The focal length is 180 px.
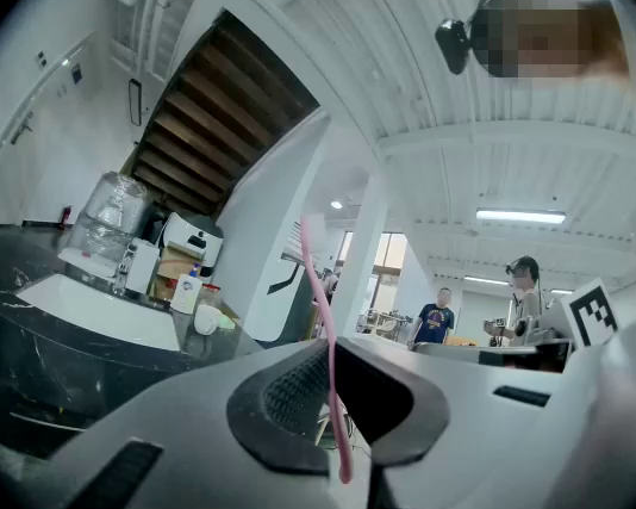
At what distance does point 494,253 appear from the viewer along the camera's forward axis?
2.796m

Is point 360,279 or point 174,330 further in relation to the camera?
point 360,279

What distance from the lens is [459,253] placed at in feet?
11.427

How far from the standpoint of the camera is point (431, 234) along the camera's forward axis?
9.933ft

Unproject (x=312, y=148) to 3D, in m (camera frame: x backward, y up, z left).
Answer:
(-1.447, 0.930, 0.057)

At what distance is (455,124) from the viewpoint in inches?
47.51

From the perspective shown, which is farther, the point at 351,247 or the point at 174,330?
the point at 351,247

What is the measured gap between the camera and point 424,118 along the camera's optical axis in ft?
4.336

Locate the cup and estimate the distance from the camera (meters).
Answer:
(205, 320), 0.507 meters

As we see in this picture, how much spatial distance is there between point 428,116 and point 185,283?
221.4cm

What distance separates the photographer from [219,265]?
5.671ft

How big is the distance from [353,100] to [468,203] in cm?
210.1

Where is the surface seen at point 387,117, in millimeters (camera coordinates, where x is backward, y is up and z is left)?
(-1492, 1408, -686)

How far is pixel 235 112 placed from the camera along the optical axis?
1.445 meters

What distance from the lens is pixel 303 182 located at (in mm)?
1337

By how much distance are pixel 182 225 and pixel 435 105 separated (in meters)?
2.454

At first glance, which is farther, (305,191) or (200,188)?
(200,188)

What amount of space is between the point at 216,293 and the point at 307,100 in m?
1.962

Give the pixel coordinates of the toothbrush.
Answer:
(325, 316)
